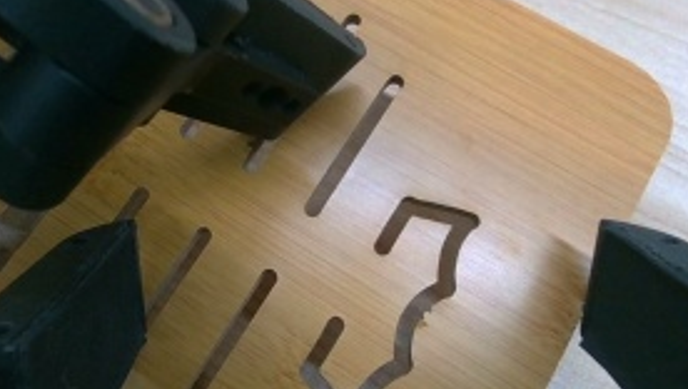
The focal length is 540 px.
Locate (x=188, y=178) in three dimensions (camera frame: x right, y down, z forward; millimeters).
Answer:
(-29, -3, 99)

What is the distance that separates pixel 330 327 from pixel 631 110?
6.7 cm

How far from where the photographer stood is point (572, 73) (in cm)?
10.2

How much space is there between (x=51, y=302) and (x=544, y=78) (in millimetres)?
89

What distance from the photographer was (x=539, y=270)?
0.304ft

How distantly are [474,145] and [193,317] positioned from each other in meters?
0.058

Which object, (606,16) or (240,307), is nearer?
(240,307)

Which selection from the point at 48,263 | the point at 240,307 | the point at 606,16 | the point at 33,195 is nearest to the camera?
the point at 33,195

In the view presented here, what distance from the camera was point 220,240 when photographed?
3.74 inches

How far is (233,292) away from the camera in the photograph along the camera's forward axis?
0.092m

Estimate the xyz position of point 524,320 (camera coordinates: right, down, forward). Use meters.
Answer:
(0.030, 0.021, 0.090)

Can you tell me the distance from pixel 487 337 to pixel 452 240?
0.017 metres

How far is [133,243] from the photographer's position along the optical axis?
8.4 cm

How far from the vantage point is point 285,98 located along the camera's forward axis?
0.296 feet

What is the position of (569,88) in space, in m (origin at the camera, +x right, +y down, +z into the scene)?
(0.041, -0.019, 0.102)

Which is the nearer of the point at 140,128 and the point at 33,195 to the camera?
the point at 33,195

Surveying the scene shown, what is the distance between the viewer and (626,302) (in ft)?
0.270

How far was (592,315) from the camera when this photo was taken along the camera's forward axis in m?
0.090

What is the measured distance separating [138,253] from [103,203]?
0.061 ft

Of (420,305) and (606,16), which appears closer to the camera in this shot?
(420,305)

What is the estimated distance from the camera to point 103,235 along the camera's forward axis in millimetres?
80

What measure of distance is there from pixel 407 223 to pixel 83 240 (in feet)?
0.173

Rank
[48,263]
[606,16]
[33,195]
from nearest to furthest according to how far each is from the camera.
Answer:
[33,195] < [48,263] < [606,16]
